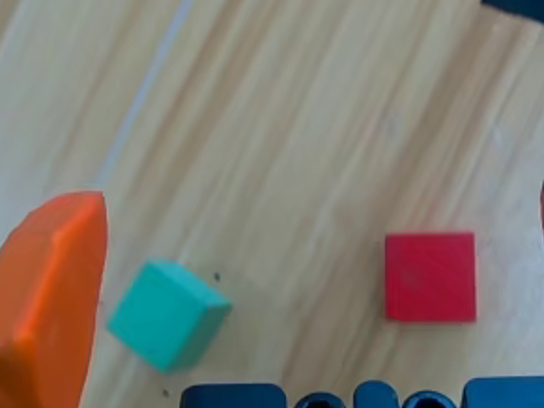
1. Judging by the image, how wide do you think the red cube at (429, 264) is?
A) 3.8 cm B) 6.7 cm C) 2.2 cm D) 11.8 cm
A
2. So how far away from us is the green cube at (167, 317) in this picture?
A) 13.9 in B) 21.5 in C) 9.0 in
A
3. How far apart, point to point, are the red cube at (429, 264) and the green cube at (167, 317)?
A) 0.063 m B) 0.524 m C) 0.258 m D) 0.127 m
D
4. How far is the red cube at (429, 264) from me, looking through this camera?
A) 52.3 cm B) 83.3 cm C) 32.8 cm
C
